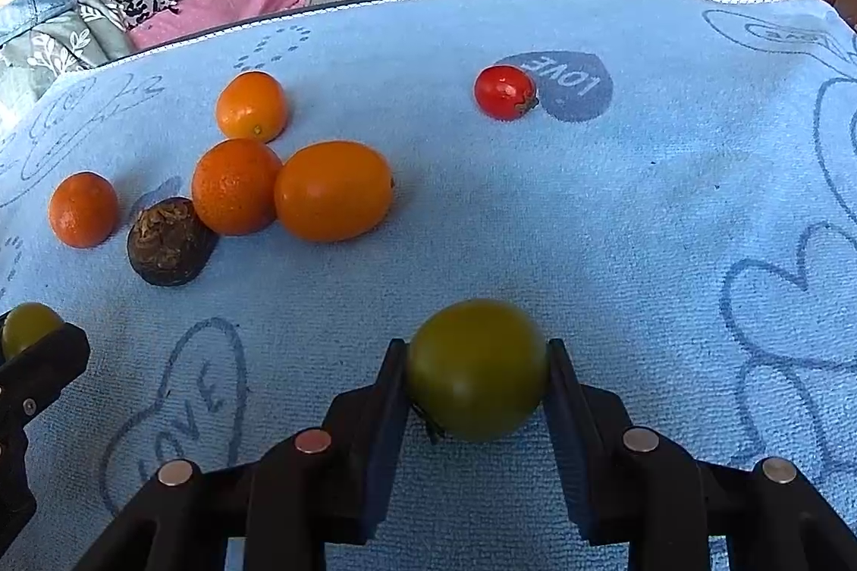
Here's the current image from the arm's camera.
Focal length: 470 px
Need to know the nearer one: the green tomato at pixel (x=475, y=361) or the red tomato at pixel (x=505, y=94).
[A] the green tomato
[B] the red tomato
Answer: [A] the green tomato
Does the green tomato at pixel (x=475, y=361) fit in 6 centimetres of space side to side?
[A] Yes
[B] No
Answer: [A] Yes
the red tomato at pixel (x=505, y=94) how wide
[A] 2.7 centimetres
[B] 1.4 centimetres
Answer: [A] 2.7 centimetres
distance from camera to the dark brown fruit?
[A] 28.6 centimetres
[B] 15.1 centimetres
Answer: [B] 15.1 centimetres
